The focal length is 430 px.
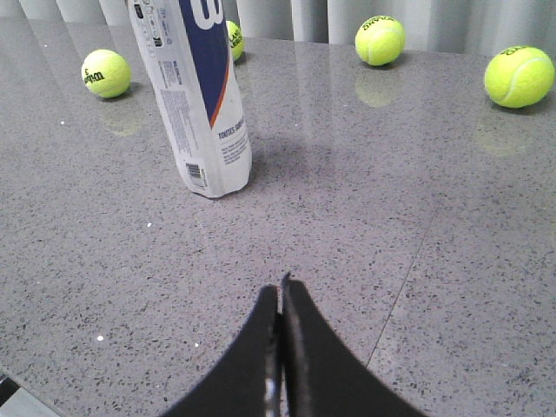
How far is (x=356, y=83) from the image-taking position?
0.586m

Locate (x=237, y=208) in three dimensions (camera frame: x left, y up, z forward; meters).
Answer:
(0.036, -0.010, 0.404)

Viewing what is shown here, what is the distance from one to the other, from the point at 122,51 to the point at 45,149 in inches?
13.48

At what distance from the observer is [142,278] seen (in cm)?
34.8

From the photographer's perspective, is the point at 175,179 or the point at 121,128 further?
the point at 121,128

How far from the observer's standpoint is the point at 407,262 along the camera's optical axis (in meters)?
0.329

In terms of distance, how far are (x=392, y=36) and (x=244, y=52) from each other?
263 millimetres

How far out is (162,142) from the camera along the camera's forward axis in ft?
1.706

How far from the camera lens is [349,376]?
0.071 meters

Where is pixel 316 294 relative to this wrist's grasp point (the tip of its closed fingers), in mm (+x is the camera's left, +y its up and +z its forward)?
(-27, -39, 198)

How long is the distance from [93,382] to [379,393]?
0.269m

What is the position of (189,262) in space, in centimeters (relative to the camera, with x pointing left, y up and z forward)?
(7.1, -5.3, 35.6)

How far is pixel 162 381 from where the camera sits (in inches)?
10.85

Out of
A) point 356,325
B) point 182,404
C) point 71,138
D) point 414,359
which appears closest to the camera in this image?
point 182,404

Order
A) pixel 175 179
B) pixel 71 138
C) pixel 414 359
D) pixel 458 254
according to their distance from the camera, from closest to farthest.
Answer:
pixel 414 359 → pixel 458 254 → pixel 175 179 → pixel 71 138

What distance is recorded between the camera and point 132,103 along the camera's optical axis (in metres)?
0.618

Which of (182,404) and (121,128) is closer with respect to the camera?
(182,404)

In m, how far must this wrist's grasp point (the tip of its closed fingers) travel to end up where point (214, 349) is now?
0.192

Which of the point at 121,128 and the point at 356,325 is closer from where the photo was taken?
the point at 356,325

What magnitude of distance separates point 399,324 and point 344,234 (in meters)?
0.093

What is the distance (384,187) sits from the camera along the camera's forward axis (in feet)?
1.325

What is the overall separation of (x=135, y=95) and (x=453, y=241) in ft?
1.636

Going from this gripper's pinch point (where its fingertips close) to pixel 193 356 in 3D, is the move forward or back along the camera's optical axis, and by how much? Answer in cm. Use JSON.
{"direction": "forward", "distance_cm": 17.1}

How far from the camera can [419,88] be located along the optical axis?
21.75 inches

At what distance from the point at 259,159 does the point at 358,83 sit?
210 millimetres

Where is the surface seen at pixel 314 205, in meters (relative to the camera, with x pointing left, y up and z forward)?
(-0.037, -0.006, 0.394)

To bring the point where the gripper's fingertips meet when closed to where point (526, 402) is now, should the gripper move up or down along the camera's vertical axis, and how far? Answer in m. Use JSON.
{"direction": "down", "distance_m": 0.082}
